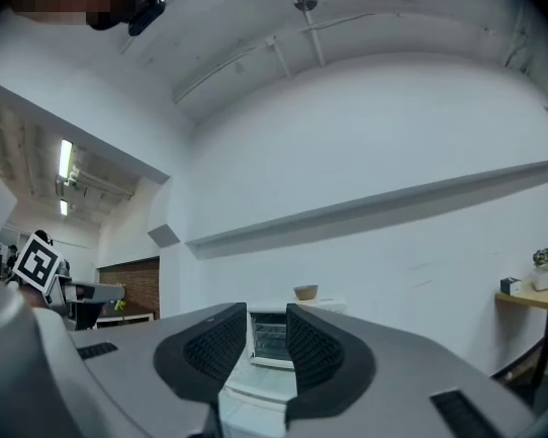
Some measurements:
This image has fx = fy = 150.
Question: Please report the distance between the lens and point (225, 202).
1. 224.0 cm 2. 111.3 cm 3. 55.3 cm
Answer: 2

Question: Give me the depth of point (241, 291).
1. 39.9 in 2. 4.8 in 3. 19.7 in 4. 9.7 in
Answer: 1

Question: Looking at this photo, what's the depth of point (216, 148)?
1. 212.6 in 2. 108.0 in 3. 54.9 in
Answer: 3

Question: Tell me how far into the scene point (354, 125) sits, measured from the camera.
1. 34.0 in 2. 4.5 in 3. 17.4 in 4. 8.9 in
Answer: 1

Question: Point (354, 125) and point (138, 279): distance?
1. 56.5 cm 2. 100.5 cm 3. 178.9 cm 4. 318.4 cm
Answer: 4

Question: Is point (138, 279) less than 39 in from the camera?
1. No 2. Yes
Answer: 1

